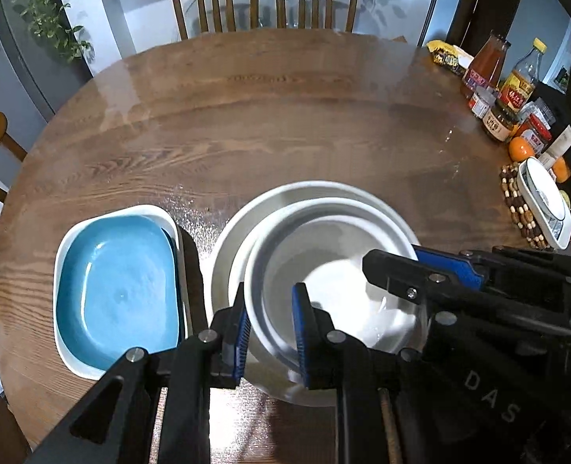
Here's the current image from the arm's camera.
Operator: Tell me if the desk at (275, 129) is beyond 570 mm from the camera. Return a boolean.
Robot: False
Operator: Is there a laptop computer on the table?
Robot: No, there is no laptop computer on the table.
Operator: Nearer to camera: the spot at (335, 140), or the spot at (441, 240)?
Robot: spot at (441, 240)
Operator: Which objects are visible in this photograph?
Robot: The photograph shows a brown wooden table, a blue and white dish, a white bowl on a white plate, a black gripper, several bottles and jars, a woven basket holding pale items, orange round objects, a chair back and a green plant.
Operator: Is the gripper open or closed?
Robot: Partly open, around the bowl's rim.
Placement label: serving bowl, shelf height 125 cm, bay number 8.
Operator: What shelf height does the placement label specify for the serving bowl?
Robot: 125 cm.
